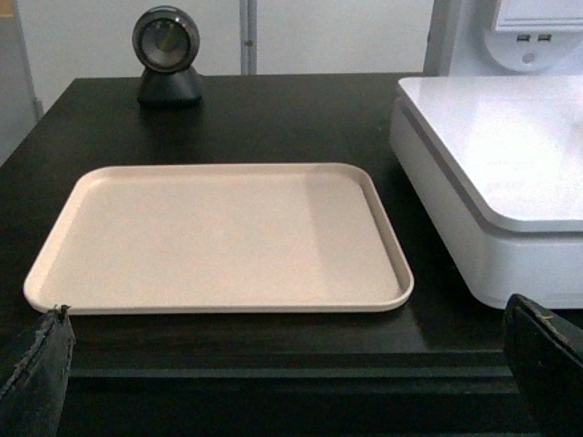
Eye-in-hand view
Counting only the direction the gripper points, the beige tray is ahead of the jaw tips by 31.4 centimeters.
